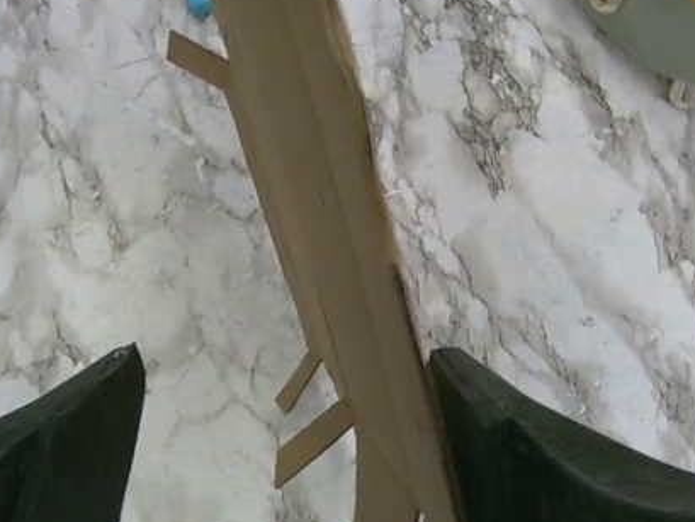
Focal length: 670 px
Say the depth of pixel (237,521).
approx. 16.6in

Estimate the distance between the camera and pixel (592,266).
approx. 18.2in

Camera-to-pixel (67,226) range?
approx. 18.3in

Ranking pixel (180,410) and pixel (471,429) by distance from the camera, which comes out farther?
pixel (180,410)

What's the distance from my viewpoint to pixel (655,380)?
approx. 17.5in

At what distance from the camera does pixel (140,68) appear?
approx. 19.5in

Could you tell me how far apart pixel (67,226) and pixel (471,429) really are?
approx. 16.5in

